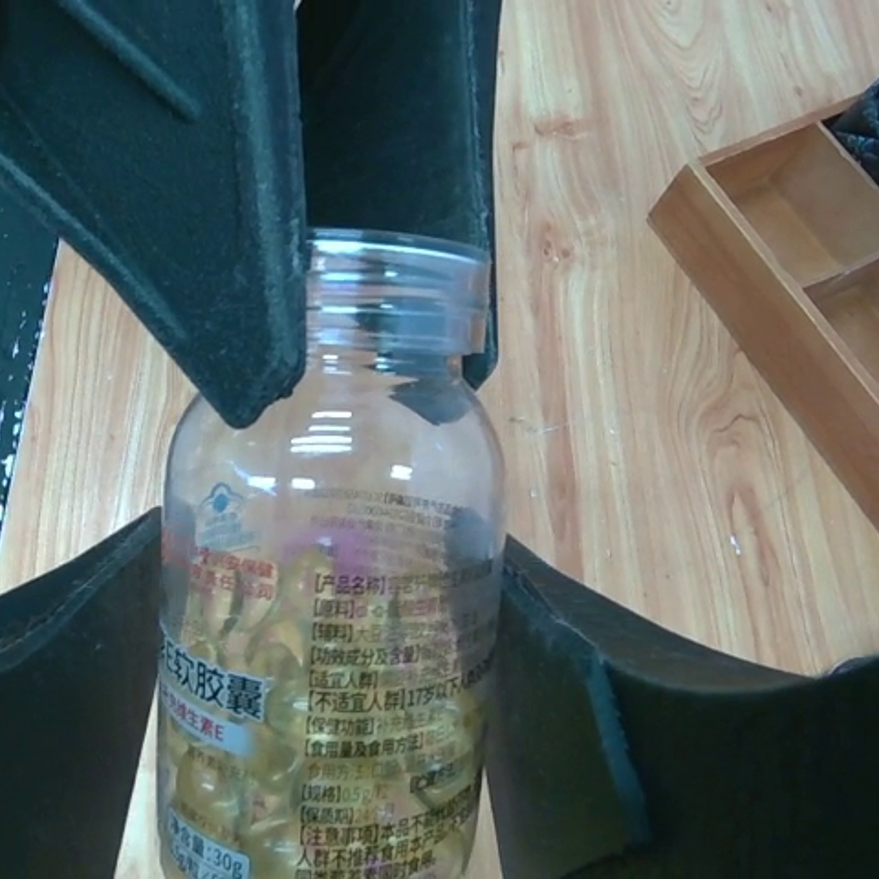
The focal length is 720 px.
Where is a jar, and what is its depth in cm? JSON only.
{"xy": [337, 530], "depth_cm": 8.4}
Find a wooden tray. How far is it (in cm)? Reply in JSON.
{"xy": [797, 248], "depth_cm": 41.4}
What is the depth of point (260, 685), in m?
0.085
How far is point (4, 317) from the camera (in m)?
0.362
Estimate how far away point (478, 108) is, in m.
0.117
